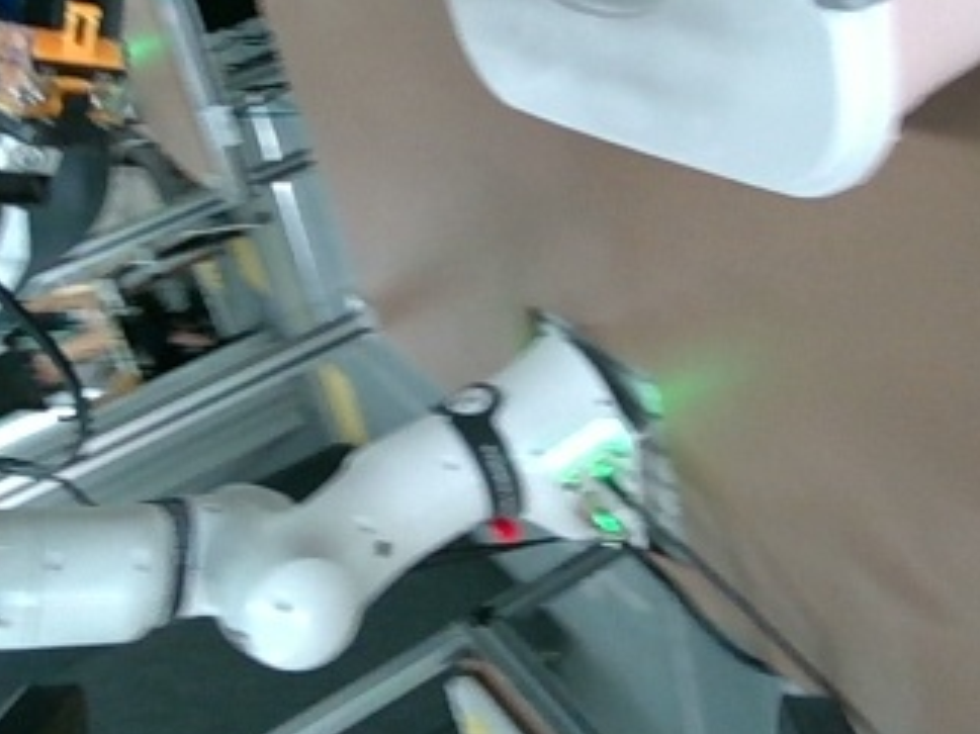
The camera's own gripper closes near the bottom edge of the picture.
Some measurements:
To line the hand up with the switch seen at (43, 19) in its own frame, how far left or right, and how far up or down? left 16.1 centimetres; up 12.8 centimetres
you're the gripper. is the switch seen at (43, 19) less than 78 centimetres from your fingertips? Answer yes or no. yes
